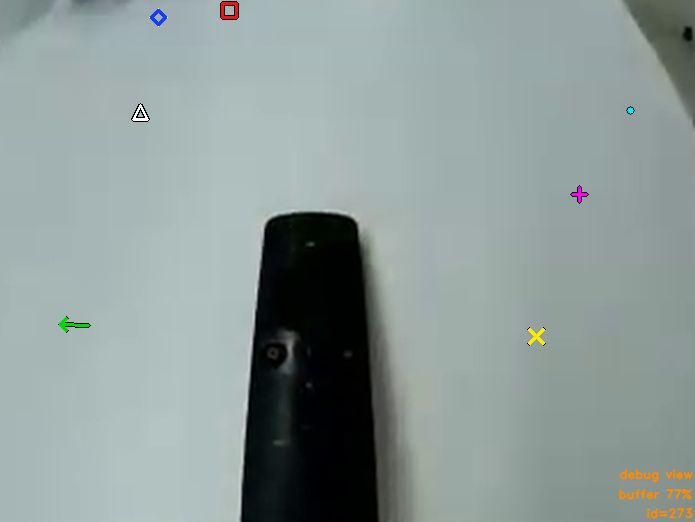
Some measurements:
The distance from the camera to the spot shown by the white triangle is 26 cm.
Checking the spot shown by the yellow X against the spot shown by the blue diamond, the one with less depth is the spot shown by the yellow X.
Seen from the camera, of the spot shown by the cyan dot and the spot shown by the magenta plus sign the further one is the spot shown by the cyan dot.
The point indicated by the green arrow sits 19 cm from the camera.
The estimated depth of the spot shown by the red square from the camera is 32 cm.
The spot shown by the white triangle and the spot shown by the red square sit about 12 cm from each other.
